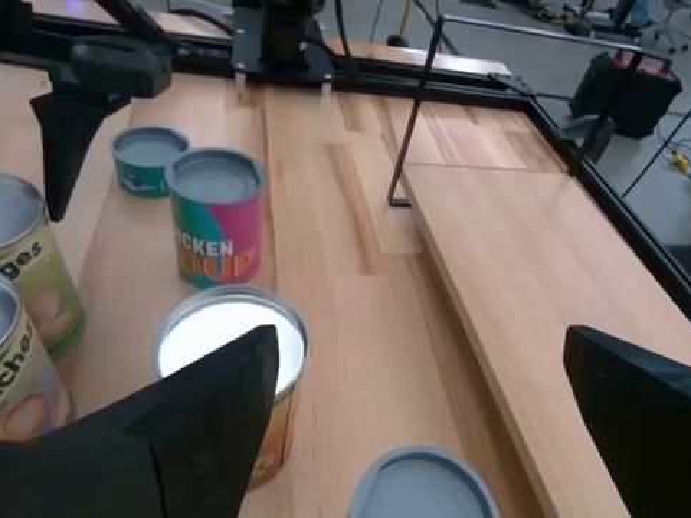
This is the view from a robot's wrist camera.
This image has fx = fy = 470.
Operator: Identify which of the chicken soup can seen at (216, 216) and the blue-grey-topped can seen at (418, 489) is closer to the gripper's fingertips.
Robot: blue-grey-topped can
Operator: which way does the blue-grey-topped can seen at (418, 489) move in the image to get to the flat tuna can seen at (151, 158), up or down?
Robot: up
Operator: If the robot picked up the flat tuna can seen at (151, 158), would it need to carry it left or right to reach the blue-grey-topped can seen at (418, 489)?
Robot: right
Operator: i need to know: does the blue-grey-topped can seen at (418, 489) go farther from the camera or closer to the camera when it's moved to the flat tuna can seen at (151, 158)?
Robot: farther
